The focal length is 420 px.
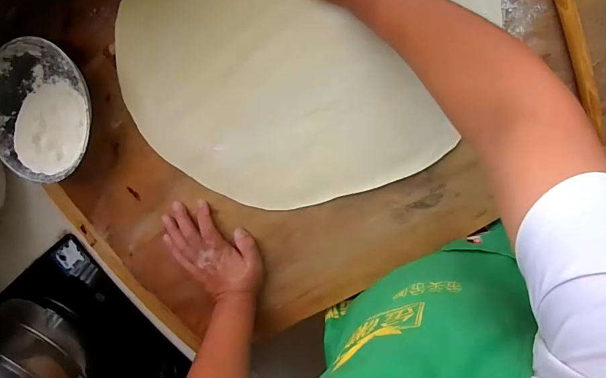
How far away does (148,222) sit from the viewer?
1.886 feet

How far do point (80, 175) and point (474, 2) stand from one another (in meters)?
0.58

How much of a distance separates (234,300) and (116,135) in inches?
10.90

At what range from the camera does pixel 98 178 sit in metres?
0.55

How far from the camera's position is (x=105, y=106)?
0.50 meters

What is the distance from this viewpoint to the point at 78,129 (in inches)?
18.52

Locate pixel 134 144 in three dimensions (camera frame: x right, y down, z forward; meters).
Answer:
(-0.227, -0.060, 0.526)

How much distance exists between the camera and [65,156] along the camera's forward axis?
1.594 feet

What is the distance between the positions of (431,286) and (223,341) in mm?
265

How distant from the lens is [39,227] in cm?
66.2

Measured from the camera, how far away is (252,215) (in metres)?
0.57

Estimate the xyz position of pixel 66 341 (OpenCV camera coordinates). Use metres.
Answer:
(-0.441, 0.281, 0.642)

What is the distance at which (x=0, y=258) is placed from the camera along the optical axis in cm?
70.1

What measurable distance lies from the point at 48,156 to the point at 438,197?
533 mm

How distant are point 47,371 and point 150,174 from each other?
1.387ft

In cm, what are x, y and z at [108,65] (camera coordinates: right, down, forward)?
(-25.2, -15.7, 47.8)

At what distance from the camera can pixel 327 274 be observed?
60.8cm
